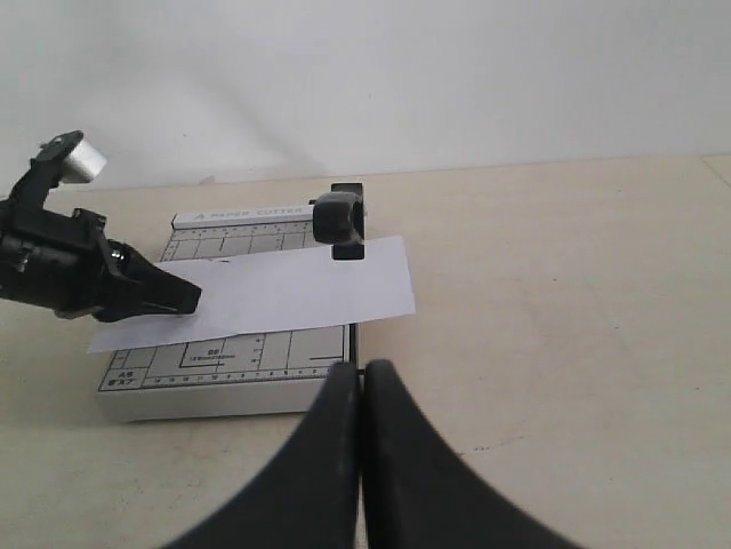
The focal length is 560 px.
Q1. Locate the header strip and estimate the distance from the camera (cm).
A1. (246, 215), 56.4 cm

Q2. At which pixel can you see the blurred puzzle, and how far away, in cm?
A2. Not in frame.

